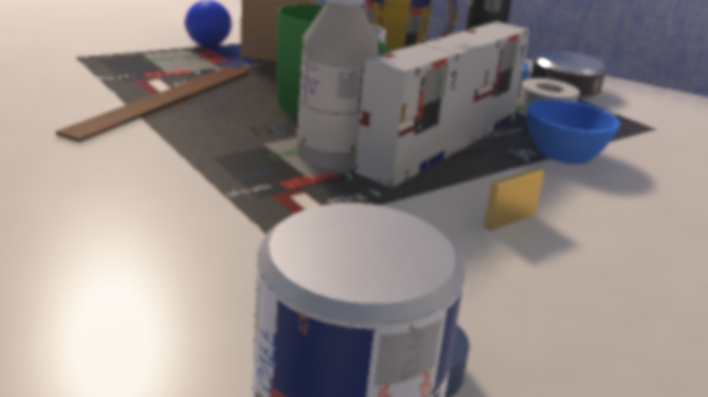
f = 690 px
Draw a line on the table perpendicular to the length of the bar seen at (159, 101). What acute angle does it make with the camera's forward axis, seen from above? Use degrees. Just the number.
64
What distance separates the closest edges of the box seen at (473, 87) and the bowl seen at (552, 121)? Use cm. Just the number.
3
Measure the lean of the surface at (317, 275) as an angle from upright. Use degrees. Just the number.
90
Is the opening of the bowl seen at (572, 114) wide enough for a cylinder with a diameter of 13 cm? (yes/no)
no
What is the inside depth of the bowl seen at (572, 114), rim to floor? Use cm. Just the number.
4
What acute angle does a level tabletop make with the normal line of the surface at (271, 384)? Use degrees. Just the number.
0
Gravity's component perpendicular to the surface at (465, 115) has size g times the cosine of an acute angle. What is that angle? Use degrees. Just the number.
90
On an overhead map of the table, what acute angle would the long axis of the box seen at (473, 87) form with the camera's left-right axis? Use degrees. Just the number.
53
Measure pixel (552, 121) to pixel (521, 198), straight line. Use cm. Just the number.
19
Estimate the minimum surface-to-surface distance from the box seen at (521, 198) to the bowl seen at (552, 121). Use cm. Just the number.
10
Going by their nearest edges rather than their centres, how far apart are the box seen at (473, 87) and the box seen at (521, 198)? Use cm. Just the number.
8
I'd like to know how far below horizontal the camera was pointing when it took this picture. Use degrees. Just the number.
27
